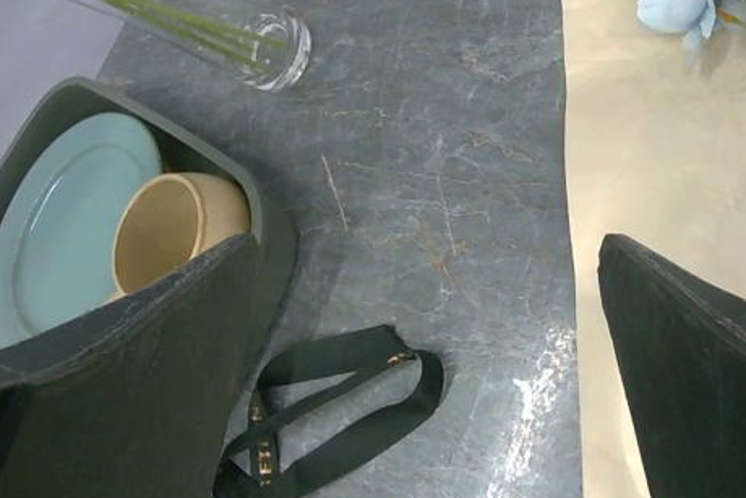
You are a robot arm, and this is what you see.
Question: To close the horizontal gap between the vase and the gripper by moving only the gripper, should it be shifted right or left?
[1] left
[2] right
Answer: [1] left

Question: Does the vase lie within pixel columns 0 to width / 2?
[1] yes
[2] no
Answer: [1] yes

